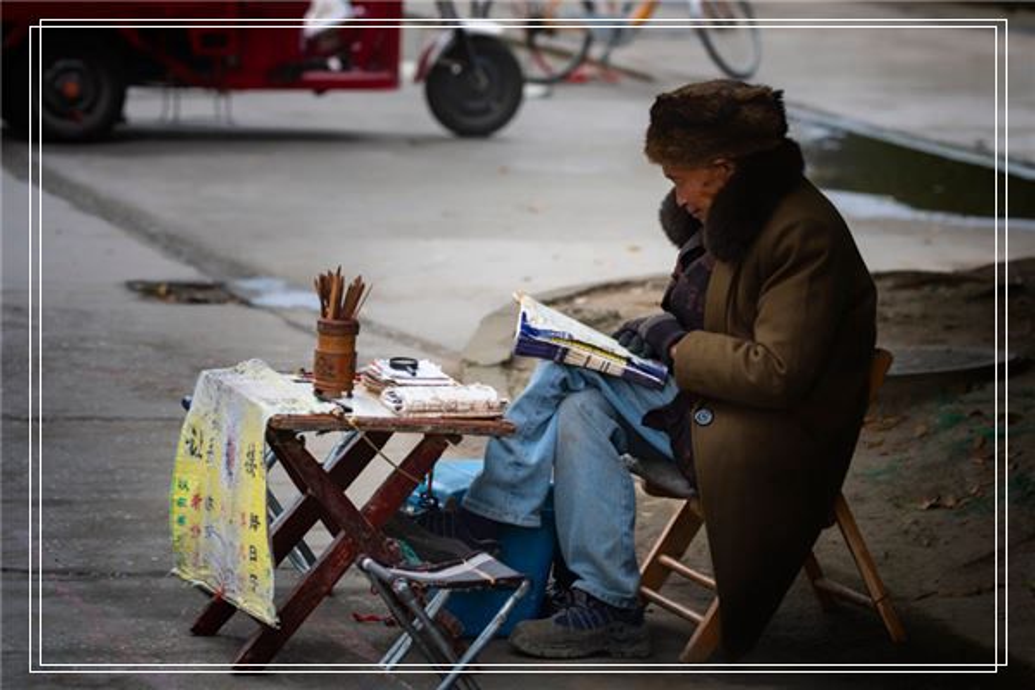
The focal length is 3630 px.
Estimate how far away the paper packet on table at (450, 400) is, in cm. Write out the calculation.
Endpoints: (380, 400), (506, 400)
Physical span: about 28.7 cm
Span in the image = 506 - 380 = 126 px
Distance from the camera = focal length * physical span / span in the image = 3630 * 28.7 / 126 = 826.8 cm
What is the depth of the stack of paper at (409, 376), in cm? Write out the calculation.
Endpoints: (359, 378), (442, 369)
Physical span: about 19.6 cm
Span in the image = sqrt((442 - 359)^2 + (378 - 369)^2) = 83 px
Distance from the camera = focal length * physical span / span in the image = 3630 * 19.6 / 83 = 857.2 cm
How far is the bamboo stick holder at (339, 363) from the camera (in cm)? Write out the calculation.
Endpoints: (338, 319), (331, 399)
Physical span: about 18.5 cm
Span in the image = sqrt((338 - 331)^2 + (399 - 319)^2) = 80 px
Distance from the camera = focal length * physical span / span in the image = 3630 * 18.5 / 80 = 839.4 cm
